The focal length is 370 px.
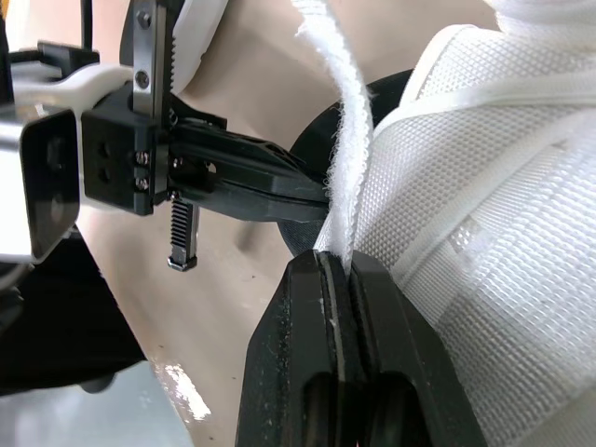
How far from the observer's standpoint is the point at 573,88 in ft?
0.27

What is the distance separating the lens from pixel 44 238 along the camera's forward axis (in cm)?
10.7

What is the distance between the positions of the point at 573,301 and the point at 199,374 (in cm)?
21.6

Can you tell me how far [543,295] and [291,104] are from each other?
160mm

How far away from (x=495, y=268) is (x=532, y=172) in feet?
0.07

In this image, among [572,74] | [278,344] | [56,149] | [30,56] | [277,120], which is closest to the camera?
[278,344]

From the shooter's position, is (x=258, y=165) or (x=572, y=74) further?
(x=258, y=165)

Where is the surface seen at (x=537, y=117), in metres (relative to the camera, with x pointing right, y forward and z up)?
(0.056, 0.085, 0.026)

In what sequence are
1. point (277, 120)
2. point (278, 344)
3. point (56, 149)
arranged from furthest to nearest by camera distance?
1. point (277, 120)
2. point (56, 149)
3. point (278, 344)

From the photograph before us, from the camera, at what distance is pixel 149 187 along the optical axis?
139 millimetres

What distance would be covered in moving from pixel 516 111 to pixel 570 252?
3.9 cm

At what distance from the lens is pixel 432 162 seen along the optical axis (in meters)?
0.10

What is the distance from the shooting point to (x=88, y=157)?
13.7 centimetres

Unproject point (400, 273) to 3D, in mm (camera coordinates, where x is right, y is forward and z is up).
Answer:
(26, 95, -12)

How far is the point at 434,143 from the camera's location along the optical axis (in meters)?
0.10

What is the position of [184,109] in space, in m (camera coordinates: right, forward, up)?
(-0.052, 0.165, 0.053)

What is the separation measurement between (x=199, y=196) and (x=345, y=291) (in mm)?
91

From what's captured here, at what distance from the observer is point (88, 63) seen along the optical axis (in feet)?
0.54

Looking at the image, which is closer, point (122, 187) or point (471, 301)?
point (471, 301)

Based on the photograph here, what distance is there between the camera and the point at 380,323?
0.210ft

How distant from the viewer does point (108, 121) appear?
0.13m

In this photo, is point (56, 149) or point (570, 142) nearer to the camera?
point (570, 142)
